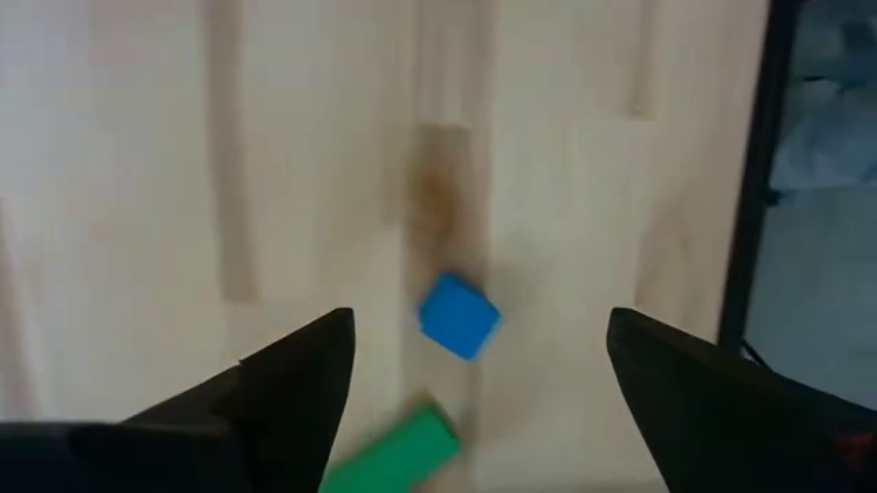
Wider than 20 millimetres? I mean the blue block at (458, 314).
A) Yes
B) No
A
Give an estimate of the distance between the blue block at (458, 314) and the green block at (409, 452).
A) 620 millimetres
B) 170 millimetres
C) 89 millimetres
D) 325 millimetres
C
